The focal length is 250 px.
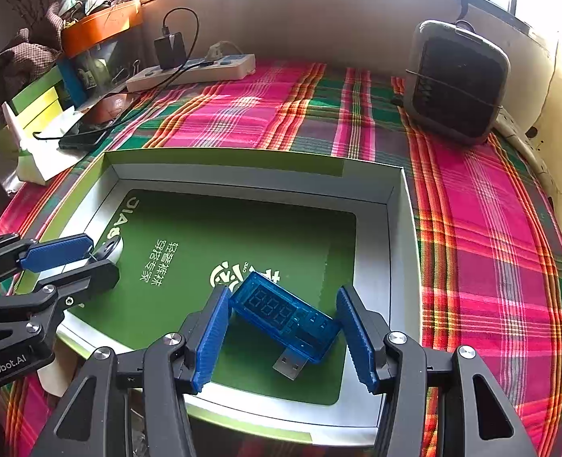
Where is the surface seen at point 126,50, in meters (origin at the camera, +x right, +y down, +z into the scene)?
(-0.385, -0.443, 0.405)

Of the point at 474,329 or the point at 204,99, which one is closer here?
the point at 474,329

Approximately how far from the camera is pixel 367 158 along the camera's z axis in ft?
0.660

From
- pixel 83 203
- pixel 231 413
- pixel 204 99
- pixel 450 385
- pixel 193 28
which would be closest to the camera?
pixel 450 385

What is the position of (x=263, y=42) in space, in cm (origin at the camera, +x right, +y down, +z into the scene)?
(-3.6, -36.9, 39.1)

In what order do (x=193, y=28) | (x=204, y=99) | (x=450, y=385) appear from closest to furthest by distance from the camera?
(x=450, y=385) → (x=204, y=99) → (x=193, y=28)

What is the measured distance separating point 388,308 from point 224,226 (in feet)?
0.370

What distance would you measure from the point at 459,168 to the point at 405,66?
0.270 m

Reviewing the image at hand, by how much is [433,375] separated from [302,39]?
504 mm

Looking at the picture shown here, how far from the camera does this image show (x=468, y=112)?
0.617 ft

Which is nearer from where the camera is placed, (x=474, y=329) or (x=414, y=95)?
(x=474, y=329)

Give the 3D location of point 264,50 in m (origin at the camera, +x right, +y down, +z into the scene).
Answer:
(-0.033, -0.357, 0.402)

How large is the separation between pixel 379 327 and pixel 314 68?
411mm

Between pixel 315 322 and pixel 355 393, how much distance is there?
0.044 metres

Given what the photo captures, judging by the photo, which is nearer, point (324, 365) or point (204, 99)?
point (324, 365)

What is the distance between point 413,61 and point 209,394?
336mm

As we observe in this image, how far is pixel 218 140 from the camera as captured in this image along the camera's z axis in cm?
22.4

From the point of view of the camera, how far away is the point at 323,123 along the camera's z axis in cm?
23.4

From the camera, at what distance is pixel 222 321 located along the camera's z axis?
0.337ft

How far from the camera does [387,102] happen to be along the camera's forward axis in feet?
0.904

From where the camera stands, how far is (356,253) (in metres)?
0.144

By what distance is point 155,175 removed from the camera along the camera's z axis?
0.185m

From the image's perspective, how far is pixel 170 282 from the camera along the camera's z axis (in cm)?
13.7
